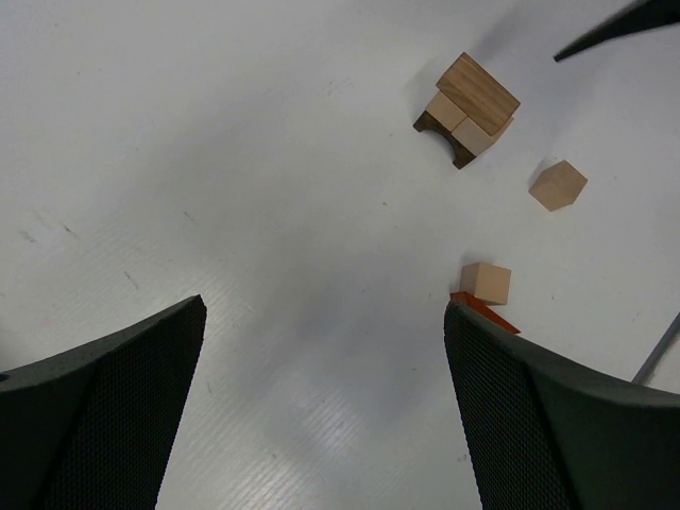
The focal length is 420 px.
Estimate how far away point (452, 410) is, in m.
0.346
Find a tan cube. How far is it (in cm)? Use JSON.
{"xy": [485, 281], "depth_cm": 33.7}
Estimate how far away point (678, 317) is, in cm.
40.4
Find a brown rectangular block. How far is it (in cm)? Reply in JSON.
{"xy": [465, 84], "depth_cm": 30.9}
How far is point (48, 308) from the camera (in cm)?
29.9
